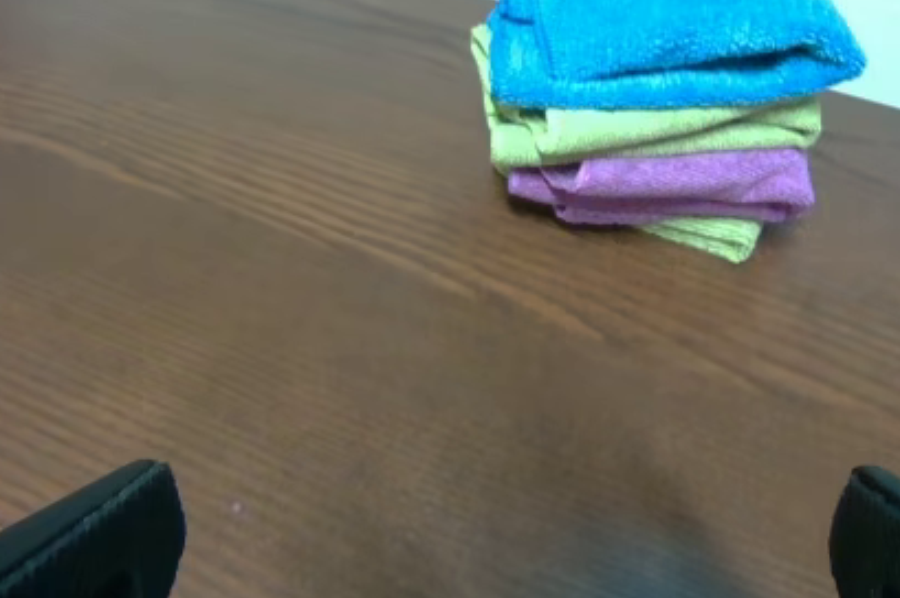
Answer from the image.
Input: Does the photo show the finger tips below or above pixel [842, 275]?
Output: below
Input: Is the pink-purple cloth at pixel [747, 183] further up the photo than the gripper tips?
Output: yes
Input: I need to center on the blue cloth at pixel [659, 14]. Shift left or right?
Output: right
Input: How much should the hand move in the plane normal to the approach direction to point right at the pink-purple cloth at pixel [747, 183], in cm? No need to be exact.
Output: right: 12cm, down: 5cm
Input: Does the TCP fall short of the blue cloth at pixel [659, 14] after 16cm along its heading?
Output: yes
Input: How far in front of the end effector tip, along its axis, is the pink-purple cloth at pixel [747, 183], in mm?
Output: approximately 255mm
